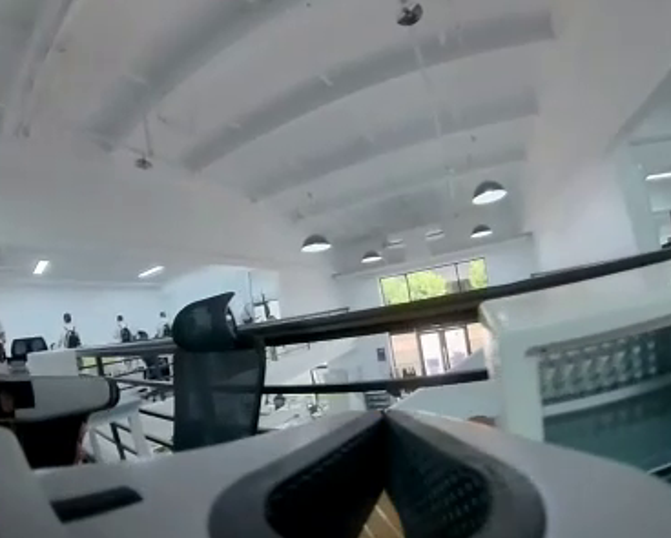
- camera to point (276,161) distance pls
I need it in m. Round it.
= 4.60
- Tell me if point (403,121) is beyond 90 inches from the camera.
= yes
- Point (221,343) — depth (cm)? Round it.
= 81
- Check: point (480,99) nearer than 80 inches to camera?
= no
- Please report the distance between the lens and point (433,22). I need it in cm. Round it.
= 225
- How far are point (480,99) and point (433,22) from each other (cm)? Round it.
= 152
